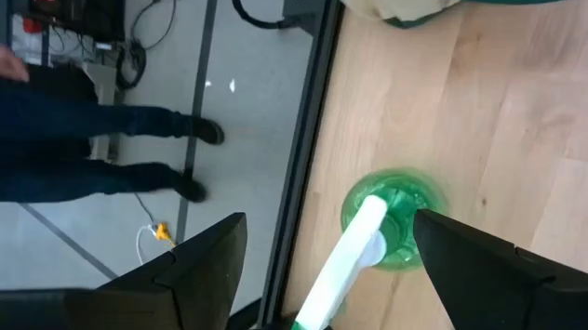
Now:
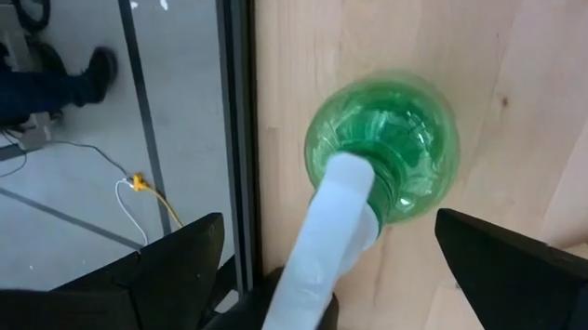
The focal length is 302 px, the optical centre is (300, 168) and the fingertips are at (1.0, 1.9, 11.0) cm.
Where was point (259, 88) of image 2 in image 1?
[313, 163]
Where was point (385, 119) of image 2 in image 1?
[400, 195]
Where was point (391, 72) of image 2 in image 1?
[408, 168]
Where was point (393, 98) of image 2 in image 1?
[407, 185]
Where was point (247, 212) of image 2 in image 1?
[283, 256]
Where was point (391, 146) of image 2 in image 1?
[402, 213]
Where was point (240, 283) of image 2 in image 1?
[261, 317]
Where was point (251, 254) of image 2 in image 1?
[276, 296]
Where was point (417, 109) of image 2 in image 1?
[420, 193]
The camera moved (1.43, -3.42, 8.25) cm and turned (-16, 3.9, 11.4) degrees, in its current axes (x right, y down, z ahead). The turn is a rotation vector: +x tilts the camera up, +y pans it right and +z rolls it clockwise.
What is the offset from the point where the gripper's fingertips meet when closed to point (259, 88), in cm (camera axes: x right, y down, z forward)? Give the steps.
Match in image 1: (313, 163)
Lens distortion: small
With the camera's turn undone = (313, 163) rotated by (16, -3.9, -11.4) degrees = (283, 76)
Parallax in x = 283 - 259 = 24 px
Pixels from centre = 283 - 300 = -17 px
Depth = (focal length × move right - pixels from centre × move ahead) / parallax = (302 × 1.43 - (-17) × 8.25) / 24 = (431.86 - (-140.25)) / 24 = 572.11 / 24 = 23.8 cm
Right of the camera = (x - centre x) × depth / focal length = (259 - 300) × 23.8 / 302 = -3.2 cm
Down from the camera = (y - centre y) × depth / focal length = (88 - 168) × 23.8 / 302 = -6.3 cm
From the fingertips = (right, down, depth) - fingertips = (-3.2, -6.3, 23.8) - (1.0, 1.9, 11.0) = (-4.2, -8.2, 12.8) cm
Would closing now pinch that exact spot? no
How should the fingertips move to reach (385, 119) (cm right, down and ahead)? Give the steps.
Match in image 1: (400, 195)
Lens distortion: small
With the camera's turn undone = (400, 195) rotated by (16, -3.9, -11.4) degrees = (375, 92)
Parallax in y = 92 - 119 = -27 px
Pixels from centre = 92 - 168 = -76 px
Depth = (focal length × move down - pixels from centre × move ahead) / parallax = (302 × (-3.42) - (-76) × 8.25) / (-27) = (-1032.84 - (-627)) / (-27) = -405.84 / (-27) = 15.0 cm
Right of the camera = (x - centre x) × depth / focal length = (385 - 300) × 15.0 / 302 = 4.2 cm
Down from the camera = (y - centre y) × depth / focal length = (119 - 168) × 15.0 / 302 = -2.4 cm
From the fingertips = (right, down, depth) - fingertips = (4.2, -2.4, 15.0) - (1.0, 1.9, 11.0) = (3.2, -4.3, 4.0) cm
Would closing now pinch that exact spot? no
